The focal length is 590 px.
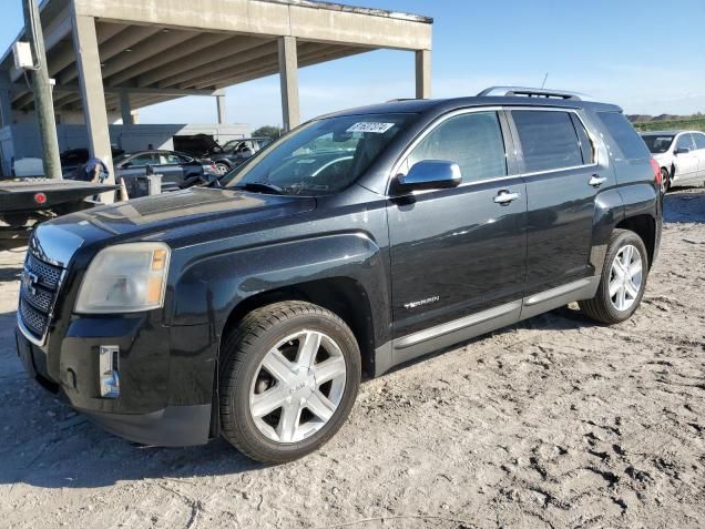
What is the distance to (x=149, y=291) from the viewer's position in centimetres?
257

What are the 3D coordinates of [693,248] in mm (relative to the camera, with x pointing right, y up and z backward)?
(4563, 208, -7844)

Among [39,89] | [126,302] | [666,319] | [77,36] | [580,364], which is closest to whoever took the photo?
[126,302]

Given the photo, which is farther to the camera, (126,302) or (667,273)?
(667,273)

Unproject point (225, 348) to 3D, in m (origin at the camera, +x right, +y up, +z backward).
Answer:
(-0.60, -0.40, -2.76)

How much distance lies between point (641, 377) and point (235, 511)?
9.02 feet

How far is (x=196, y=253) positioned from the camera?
8.63 feet

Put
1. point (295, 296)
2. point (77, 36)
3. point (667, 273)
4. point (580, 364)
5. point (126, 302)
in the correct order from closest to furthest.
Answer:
point (126, 302) → point (295, 296) → point (580, 364) → point (667, 273) → point (77, 36)

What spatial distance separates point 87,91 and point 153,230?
13.8 m

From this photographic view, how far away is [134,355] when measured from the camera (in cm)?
256

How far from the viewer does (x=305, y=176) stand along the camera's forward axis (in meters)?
3.60

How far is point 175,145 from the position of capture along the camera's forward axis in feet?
86.2

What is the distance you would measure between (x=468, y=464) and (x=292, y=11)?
17.7 m

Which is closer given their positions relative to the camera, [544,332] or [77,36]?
[544,332]

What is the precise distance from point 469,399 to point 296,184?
1.69 metres

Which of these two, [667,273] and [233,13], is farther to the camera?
[233,13]

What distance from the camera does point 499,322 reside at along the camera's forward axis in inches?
155

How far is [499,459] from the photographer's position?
2948mm

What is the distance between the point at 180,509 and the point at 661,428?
8.31 ft

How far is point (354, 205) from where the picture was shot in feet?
10.3

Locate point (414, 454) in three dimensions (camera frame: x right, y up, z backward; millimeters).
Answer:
(317, -978, -3023)

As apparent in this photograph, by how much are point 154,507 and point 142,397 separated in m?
0.51

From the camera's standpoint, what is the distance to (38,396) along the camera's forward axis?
12.4 ft
